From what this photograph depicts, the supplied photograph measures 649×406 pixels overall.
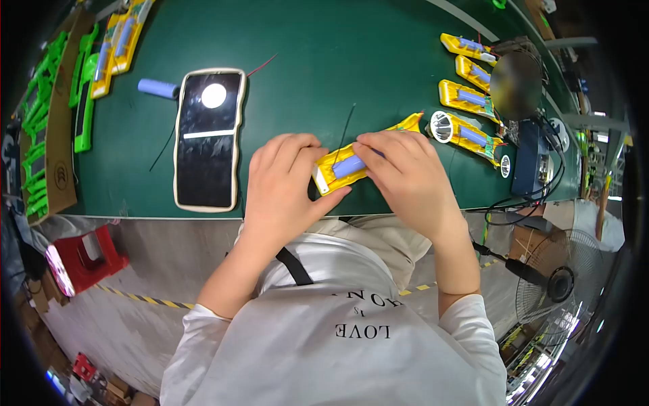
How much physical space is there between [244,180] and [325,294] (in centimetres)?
18.2

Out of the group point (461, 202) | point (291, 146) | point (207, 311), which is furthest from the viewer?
point (461, 202)

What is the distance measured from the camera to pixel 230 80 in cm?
19.4

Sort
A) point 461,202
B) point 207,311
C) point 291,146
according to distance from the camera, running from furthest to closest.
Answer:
point 461,202
point 207,311
point 291,146

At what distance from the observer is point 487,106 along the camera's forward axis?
250mm

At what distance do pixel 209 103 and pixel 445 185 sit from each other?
27.3 cm

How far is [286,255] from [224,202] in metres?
0.147

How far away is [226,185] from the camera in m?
0.223

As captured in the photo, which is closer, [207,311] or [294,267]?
[207,311]

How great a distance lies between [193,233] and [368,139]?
1.006m

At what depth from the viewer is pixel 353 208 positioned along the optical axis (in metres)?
0.269

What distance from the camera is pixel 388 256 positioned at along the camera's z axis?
433mm

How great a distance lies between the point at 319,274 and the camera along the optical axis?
0.333 meters

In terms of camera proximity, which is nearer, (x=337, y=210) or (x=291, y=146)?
(x=291, y=146)

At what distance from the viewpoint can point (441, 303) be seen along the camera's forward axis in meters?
0.296

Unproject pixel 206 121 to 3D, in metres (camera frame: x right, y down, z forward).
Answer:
(-0.125, -0.089, 0.200)

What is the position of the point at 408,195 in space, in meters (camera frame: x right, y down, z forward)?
(0.083, -0.005, 0.181)

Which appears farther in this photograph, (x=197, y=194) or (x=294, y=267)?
(x=294, y=267)

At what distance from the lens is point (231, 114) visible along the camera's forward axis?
0.205 meters

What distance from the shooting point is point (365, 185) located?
0.882 ft

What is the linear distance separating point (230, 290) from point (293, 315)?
93 millimetres

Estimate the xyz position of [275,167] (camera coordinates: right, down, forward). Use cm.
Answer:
(-4.1, -3.3, 20.0)

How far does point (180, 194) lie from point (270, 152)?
0.123 meters
